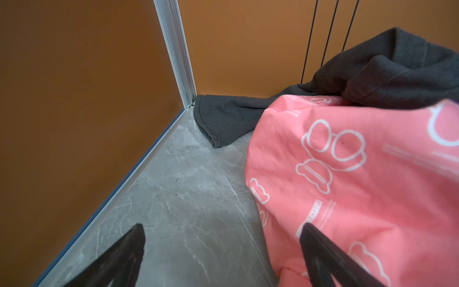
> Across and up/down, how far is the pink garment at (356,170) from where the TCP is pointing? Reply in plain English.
Roughly 9.0 centimetres to the right and 2.2 centimetres up.
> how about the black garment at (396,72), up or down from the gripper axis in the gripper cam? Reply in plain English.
Up.
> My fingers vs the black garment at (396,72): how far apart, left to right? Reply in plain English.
13.6 centimetres to the right, approximately.
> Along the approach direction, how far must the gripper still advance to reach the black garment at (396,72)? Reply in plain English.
7.2 centimetres.
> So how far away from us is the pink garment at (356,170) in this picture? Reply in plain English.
Close to 10.9 centimetres.
